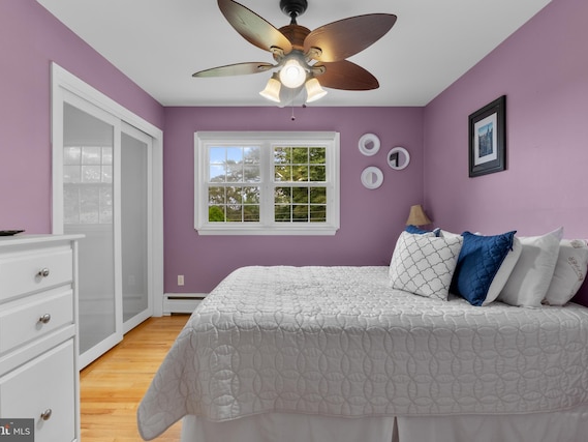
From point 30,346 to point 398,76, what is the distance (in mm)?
3281

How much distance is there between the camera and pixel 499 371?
1.55m

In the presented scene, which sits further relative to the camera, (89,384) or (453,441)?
(89,384)

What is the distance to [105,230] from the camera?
3.01 metres

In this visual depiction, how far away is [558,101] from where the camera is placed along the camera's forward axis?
2.08 meters

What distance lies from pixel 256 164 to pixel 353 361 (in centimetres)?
308

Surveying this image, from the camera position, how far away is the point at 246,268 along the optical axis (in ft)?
9.72

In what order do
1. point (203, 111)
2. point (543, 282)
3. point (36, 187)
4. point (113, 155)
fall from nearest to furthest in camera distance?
1. point (543, 282)
2. point (36, 187)
3. point (113, 155)
4. point (203, 111)

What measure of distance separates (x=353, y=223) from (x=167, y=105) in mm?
2576

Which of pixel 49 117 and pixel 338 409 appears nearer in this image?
pixel 338 409

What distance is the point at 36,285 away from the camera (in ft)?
4.55

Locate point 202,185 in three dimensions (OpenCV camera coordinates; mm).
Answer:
(-1092, -416, 4143)

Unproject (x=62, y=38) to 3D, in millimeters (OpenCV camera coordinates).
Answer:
(-1548, -1215, 2333)

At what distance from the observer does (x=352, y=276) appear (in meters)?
2.72

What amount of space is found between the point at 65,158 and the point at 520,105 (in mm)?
3217

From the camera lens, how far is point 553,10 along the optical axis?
210 centimetres

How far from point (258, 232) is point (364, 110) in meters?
1.90

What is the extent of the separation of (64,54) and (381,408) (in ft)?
9.39

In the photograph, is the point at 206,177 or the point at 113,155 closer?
the point at 113,155

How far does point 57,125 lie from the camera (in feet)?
7.48

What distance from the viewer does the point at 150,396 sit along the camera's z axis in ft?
4.90

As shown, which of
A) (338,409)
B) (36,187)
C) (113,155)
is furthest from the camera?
(113,155)

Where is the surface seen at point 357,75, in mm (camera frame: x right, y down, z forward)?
(391, -904, 2171)
